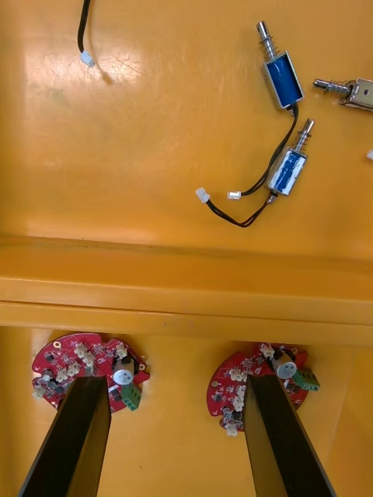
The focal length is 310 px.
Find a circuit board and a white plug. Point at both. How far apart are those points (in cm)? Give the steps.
Circuit board: at (58, 359), depth ~ 24.4 cm
White plug: at (85, 57), depth ~ 17.0 cm
Gap across the image ~ 20.4 cm
Depth gap = 24.4 - 17.0 = 7.4 cm
Total distance = sqrt(gap across the image**2 + depth gap**2) = sqrt(20.4**2 + 7.4**2) = 21.7 cm
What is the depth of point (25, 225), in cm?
22.7
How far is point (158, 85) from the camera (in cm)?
20.1
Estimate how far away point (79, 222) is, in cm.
22.6
